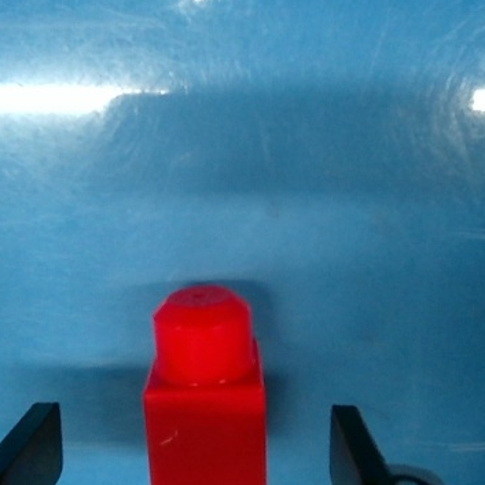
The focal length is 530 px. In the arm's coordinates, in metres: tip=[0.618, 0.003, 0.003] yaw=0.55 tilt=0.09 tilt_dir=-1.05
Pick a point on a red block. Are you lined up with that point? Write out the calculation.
Red block: pixel (204, 423)
Going straight down, the gripper lands at: (194, 443)
Gap right in the image ≈ 0.005 m
Gap up in the image ≈ 0.020 m
Image right, in the arm's axes = (cos(yaw), sin(yaw)) = (cos(0.55), sin(0.55)) = (0.853, 0.523)
Image up, in the arm's axes = (-sin(yaw), cos(yaw)) = (-0.523, 0.853)
Move = gap right · image right + gap up · image up = 0.005 · (0.853, 0.523) + 0.020 · (-0.523, 0.853) = (-0.006, 0.020) m
New position = tip + move = (0.618, 0.003) + (-0.006, 0.020) = (0.612, 0.023) m
Distance to move = √((-0.006)² + 0.020²) = 0.021 m
Lined up (within 0.02 m)? 0.021 ≥ 0.02, so no
